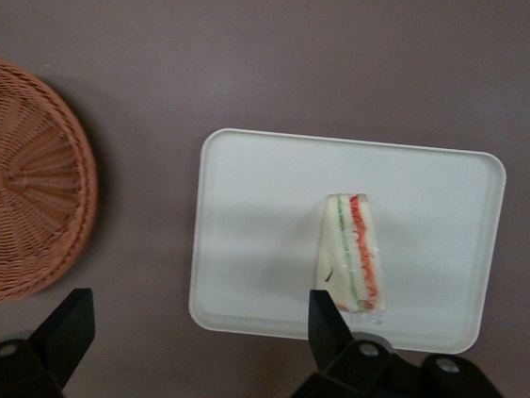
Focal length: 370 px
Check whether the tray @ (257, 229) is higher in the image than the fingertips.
yes
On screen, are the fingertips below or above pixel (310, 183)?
below
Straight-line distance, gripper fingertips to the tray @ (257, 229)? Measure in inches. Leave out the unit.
12.4
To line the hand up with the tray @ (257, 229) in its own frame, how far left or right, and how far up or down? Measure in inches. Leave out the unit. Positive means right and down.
1.9, 2.7
